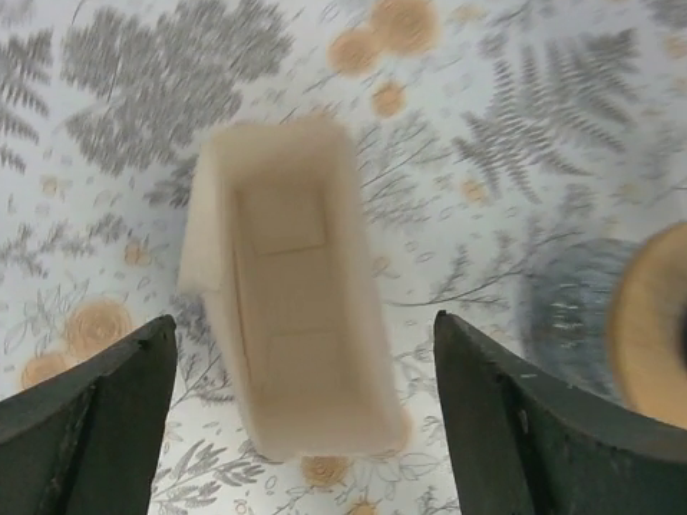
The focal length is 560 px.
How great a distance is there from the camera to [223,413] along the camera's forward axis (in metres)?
0.338

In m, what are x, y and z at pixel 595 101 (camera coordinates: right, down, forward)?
(0.172, -0.107, 0.393)

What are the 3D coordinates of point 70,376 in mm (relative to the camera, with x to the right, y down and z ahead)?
(-50, 22, 99)

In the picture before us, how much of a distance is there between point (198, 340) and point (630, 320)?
234mm

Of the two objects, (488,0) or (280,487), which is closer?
(280,487)

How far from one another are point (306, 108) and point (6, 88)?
186 millimetres

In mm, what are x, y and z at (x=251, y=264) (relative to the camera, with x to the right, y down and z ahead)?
(-57, 4, 346)

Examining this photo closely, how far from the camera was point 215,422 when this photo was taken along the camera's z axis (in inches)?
13.27

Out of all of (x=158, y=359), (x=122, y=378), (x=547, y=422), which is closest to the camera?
(x=547, y=422)

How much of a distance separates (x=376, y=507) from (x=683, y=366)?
19.0cm

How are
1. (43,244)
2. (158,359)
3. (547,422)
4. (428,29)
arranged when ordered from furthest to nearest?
(428,29) → (43,244) → (158,359) → (547,422)

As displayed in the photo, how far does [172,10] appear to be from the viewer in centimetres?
35.3

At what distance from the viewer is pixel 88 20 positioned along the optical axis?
13.56 inches

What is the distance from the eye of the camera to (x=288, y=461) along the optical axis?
0.342 m

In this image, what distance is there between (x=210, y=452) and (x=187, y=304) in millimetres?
90

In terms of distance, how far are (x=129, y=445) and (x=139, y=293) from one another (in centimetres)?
24.3

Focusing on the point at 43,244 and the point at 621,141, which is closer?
the point at 43,244

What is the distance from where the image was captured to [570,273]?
0.379m

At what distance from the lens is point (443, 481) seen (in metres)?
0.355

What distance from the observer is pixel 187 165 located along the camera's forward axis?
0.347 m

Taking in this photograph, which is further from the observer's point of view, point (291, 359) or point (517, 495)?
point (291, 359)

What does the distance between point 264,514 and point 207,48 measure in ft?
0.962

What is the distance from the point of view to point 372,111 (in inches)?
14.50
